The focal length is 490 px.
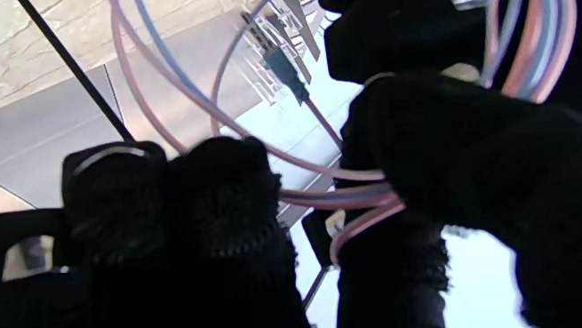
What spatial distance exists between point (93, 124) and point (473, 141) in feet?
1.705

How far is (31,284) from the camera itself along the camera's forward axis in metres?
0.085

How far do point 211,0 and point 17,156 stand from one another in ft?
0.883

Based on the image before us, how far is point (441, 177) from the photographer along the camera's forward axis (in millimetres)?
81

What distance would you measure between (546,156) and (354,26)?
0.288ft

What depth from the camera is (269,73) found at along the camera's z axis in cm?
79.6

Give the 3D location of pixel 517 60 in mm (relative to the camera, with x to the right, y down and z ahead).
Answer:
(59, -27, 130)

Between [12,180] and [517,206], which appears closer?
[517,206]

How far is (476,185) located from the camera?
7.5 cm

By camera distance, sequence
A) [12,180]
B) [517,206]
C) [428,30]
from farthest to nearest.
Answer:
[12,180]
[428,30]
[517,206]

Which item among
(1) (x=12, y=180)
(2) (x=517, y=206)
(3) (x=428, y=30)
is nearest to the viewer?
(2) (x=517, y=206)

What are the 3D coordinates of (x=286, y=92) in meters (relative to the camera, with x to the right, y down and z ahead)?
(-0.009, -0.120, 0.806)

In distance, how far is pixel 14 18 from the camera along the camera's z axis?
305 mm

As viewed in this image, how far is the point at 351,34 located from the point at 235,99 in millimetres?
580

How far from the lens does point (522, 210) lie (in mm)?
70

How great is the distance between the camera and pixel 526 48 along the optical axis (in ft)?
0.419

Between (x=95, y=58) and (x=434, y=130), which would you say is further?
(x=95, y=58)

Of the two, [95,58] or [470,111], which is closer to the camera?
[470,111]

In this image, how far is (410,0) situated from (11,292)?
0.120 m

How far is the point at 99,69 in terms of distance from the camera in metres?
0.535

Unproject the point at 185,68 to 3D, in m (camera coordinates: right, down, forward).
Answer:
(-0.147, -0.132, 0.658)

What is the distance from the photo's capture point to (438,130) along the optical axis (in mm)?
81
